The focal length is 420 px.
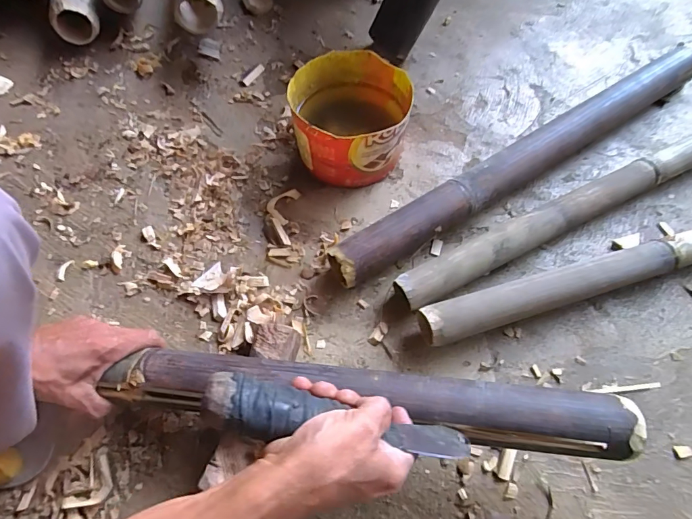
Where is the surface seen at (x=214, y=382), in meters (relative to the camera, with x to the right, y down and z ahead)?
(-0.086, 0.080, 0.274)

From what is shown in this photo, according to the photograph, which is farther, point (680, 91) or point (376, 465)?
point (680, 91)

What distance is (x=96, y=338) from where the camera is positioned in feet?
1.261

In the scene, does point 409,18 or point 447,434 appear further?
point 409,18

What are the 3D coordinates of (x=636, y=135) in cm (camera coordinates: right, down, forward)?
(40.9, -17.4, 59.2)

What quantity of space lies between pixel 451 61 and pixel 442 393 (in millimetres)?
538

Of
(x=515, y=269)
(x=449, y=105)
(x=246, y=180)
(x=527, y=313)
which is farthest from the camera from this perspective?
(x=449, y=105)

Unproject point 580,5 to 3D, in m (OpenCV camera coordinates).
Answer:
(0.391, -0.424, 0.703)

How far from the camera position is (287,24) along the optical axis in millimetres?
711

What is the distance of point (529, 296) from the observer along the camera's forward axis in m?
0.449

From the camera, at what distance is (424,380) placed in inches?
14.53

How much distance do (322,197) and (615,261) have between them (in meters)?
0.355

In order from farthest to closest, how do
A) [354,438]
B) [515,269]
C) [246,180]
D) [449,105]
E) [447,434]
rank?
[449,105], [246,180], [515,269], [447,434], [354,438]

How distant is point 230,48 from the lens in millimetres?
696

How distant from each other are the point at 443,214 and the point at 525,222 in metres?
0.096

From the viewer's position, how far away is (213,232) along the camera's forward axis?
0.533 m

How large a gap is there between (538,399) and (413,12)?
53.4cm

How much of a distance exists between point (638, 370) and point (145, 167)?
2.157 ft

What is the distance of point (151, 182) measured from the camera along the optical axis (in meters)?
0.574

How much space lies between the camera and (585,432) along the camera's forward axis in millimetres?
332

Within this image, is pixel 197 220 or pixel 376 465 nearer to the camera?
pixel 376 465

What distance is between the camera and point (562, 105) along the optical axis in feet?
2.044

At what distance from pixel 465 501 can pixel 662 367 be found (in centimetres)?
26.3
